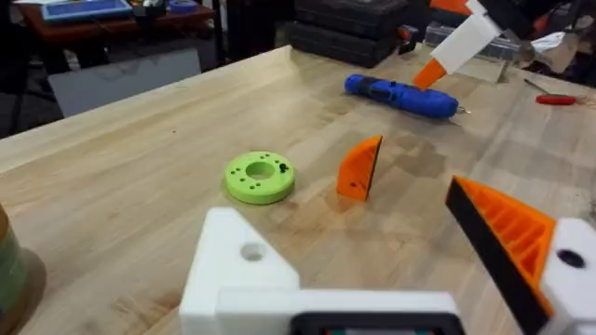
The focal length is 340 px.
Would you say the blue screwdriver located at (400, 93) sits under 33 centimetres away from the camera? No
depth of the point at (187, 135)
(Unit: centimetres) It's about 52.8 centimetres away.
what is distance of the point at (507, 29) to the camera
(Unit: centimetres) About 34.9 centimetres.
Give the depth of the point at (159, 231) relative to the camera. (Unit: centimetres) Around 37.2 centimetres.
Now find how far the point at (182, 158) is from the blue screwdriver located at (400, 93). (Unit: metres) Roughly 0.391 metres in a straight line.
